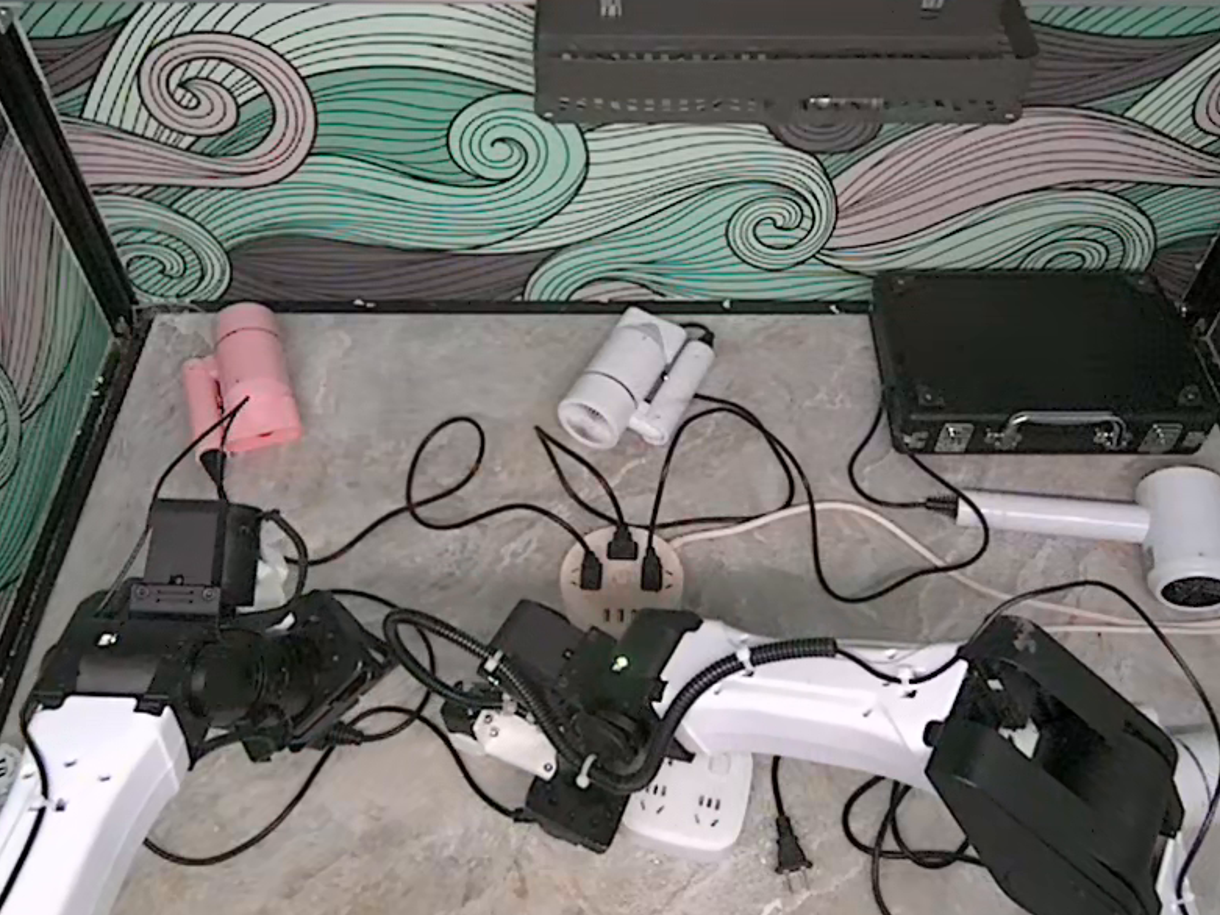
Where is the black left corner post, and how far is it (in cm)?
(13, 58), 101.5 cm
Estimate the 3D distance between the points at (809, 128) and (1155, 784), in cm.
74.5
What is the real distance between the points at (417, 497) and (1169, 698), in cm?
67.7
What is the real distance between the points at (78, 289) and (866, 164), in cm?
82.5
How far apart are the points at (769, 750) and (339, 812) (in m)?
0.430
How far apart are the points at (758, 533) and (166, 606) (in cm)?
56.9
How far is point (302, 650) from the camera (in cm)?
70.7
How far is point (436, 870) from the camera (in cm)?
85.4
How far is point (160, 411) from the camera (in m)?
1.147
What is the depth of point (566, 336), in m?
1.216
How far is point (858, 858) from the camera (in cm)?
85.6
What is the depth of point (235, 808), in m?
0.886
